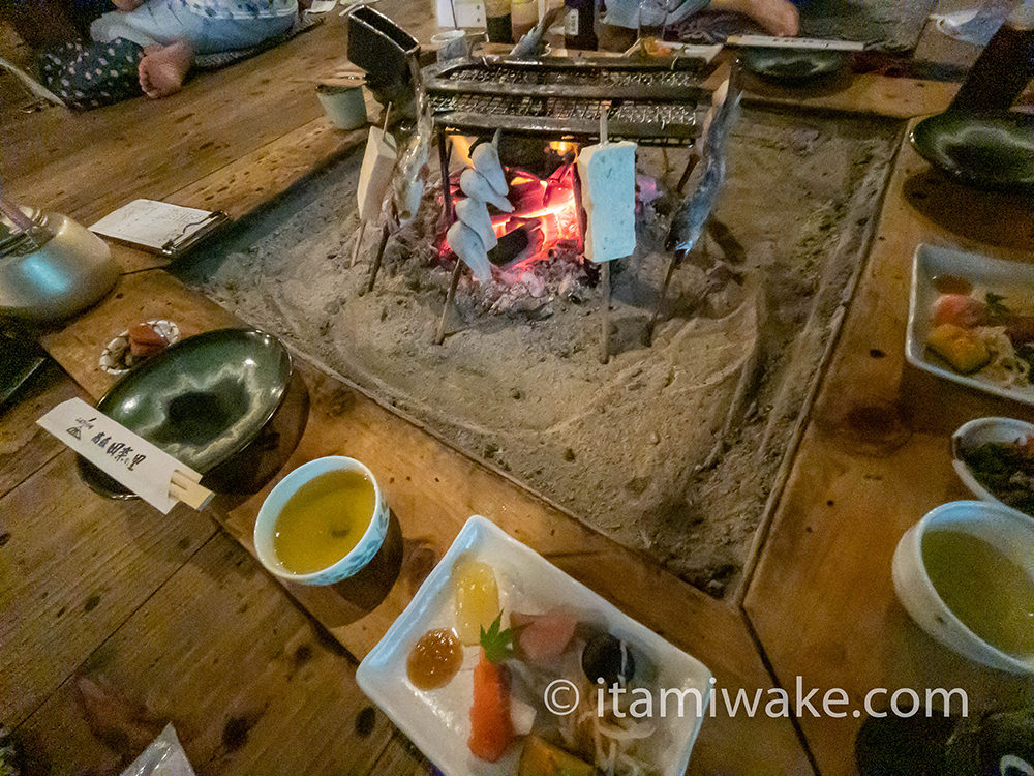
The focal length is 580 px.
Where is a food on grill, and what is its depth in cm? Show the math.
Position in the image: (609, 200)
Edge pixels: (608, 143), (609, 260)
Apparent span = sqrt((609 - 608)^2 + (260 - 143)^2) = 117 px
True span ≈ 9.8 cm
Depth = focal length * true span / apparent span = 580 * 9.8 / 117 = 48.6 cm
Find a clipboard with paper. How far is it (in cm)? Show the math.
Position in the image: (159, 226)
Edge pixels: (90, 227), (229, 220)
Apparent span = sqrt((229 - 90)^2 + (227 - 220)^2) = 139 px
True span ≈ 16.0 cm
Depth = focal length * true span / apparent span = 580 * 16.0 / 139 = 66.8 cm
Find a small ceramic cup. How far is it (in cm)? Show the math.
Position in the image: (290, 490)
Edge pixels: (254, 540), (387, 506)
Apparent span = sqrt((387 - 254)^2 + (540 - 506)^2) = 137 px
True span ≈ 8.4 cm
Depth = focal length * true span / apparent span = 580 * 8.4 / 137 = 35.6 cm
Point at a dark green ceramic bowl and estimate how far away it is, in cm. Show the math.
Position in the image: (212, 408)
Edge pixels: (80, 459), (307, 393)
Apparent span = sqrt((307 - 80)^2 + (459 - 393)^2) = 236 px
True span ≈ 18.5 cm
Depth = focal length * true span / apparent span = 580 * 18.5 / 236 = 45.5 cm
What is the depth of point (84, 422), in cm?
41.8
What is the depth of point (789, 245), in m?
0.643
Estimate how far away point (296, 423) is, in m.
0.458
